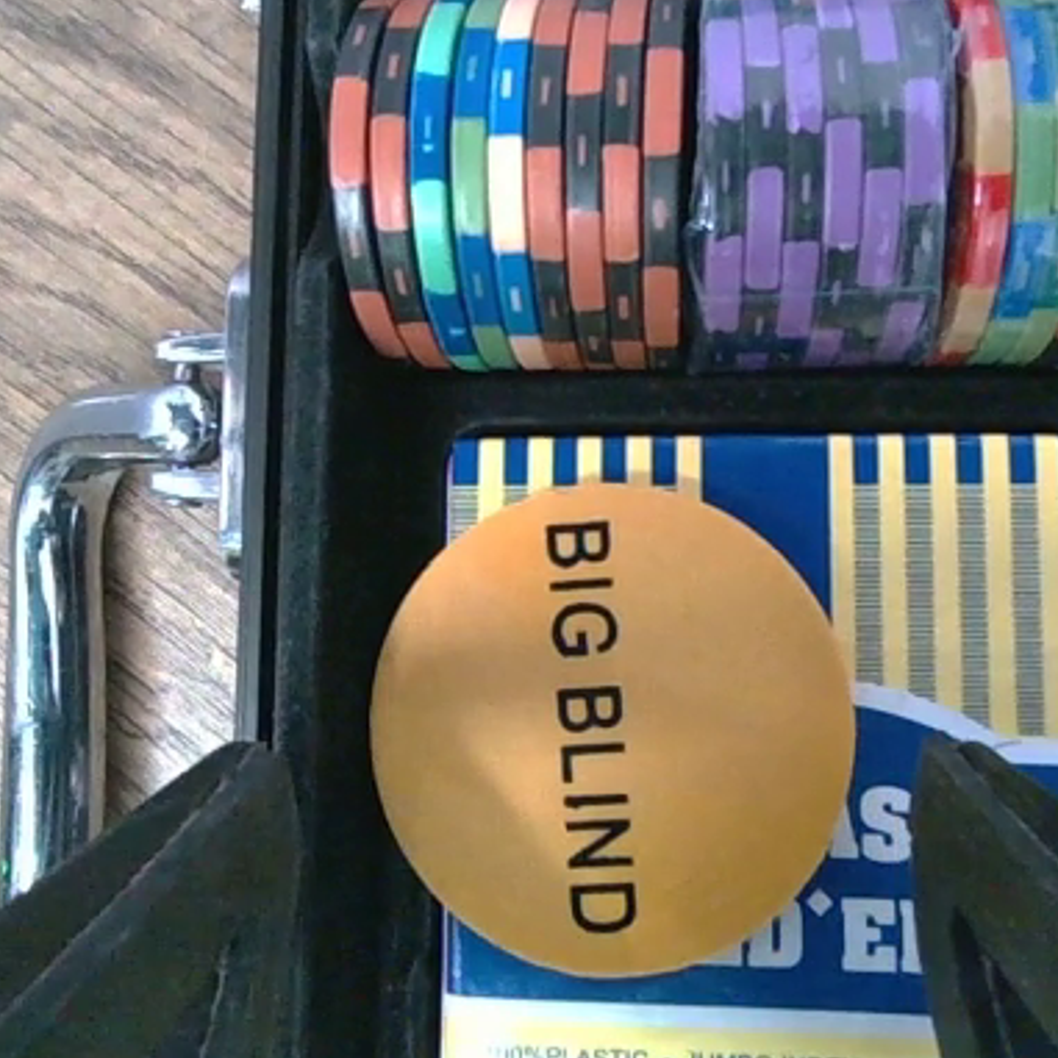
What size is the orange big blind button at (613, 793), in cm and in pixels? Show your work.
Real span ≈ 4.7 cm
Endpoints: (613, 487), (613, 976)
Span in pixels = 976 - 487 = 489 px
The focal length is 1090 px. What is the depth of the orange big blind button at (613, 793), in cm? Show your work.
Depth = focal length * real span / span in pixels = 1090 * 4.7 / 489 = 10.5 cm
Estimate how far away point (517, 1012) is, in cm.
10.8
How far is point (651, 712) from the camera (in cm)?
10.6
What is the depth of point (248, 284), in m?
0.11
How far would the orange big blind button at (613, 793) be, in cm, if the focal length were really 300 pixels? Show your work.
Depth = focal length * real span / span in pixels = 300 * 4.7 / 489 = 2.9 cm
